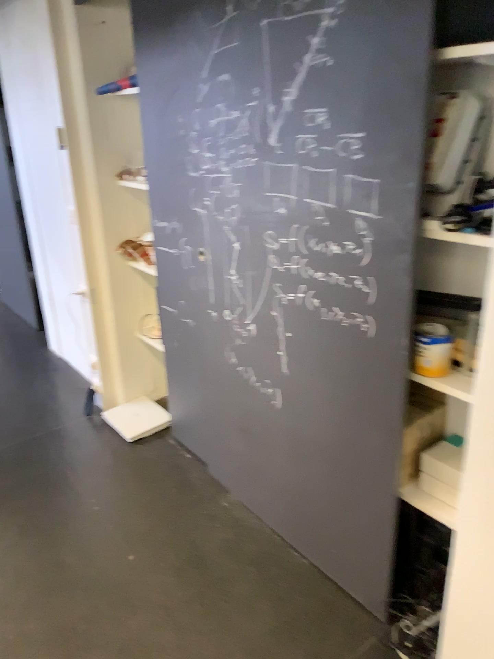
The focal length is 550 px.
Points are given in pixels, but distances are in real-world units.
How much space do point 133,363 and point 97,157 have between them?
111 cm

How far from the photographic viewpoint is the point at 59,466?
8.55 feet

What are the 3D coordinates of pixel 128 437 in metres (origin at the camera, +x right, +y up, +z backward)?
(-0.60, -0.59, -2.79)

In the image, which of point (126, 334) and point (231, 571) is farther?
point (126, 334)

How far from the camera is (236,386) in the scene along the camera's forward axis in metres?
2.12

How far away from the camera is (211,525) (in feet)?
7.22

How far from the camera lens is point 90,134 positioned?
2.58m

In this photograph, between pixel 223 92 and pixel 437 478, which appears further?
pixel 223 92

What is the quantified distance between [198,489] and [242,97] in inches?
63.8

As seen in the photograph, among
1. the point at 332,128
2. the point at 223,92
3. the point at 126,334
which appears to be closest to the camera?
the point at 332,128

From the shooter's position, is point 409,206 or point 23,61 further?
point 23,61

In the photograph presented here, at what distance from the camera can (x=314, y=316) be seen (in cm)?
166

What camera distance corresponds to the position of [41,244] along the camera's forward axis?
3.64m

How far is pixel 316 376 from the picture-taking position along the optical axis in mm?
1719

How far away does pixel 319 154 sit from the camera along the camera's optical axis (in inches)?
58.2

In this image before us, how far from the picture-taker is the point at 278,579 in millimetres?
1934

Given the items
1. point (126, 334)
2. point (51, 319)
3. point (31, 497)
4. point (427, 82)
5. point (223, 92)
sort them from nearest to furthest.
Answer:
point (427, 82) → point (223, 92) → point (31, 497) → point (126, 334) → point (51, 319)

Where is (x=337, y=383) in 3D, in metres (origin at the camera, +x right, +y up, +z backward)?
(0.28, -0.19, -1.65)

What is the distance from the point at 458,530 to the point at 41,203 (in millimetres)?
3032

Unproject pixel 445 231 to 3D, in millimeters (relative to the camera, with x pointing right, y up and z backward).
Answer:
(479, 218, -1312)

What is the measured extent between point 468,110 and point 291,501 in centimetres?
142

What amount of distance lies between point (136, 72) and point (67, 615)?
2.07 metres

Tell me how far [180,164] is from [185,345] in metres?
0.79
